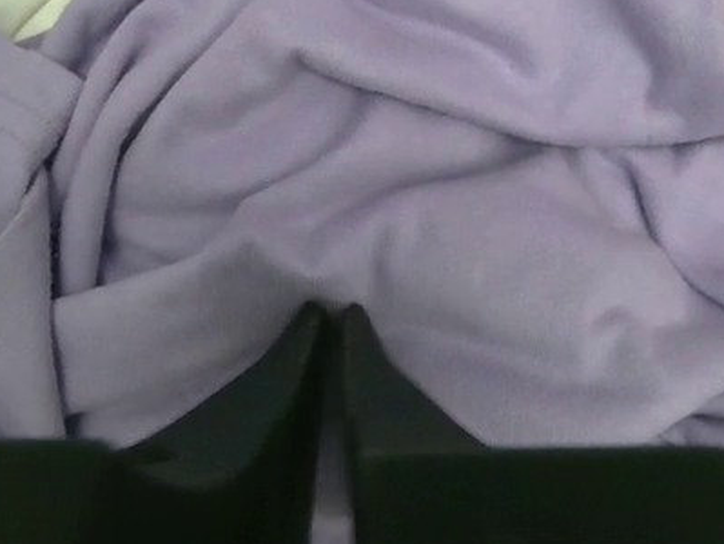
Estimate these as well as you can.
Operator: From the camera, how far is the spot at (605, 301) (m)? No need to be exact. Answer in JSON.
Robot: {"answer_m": 0.14}
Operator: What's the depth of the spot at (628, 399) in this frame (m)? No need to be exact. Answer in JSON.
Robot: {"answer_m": 0.14}
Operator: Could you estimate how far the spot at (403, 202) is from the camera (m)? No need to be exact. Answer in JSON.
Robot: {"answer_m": 0.14}
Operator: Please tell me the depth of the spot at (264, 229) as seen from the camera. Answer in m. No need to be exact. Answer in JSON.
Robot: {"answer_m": 0.13}
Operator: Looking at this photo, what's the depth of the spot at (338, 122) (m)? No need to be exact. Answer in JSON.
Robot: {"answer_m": 0.14}
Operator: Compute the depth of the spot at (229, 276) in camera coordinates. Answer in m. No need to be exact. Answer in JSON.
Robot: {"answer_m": 0.13}
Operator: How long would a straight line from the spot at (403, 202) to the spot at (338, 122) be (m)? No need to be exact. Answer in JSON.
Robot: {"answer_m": 0.02}
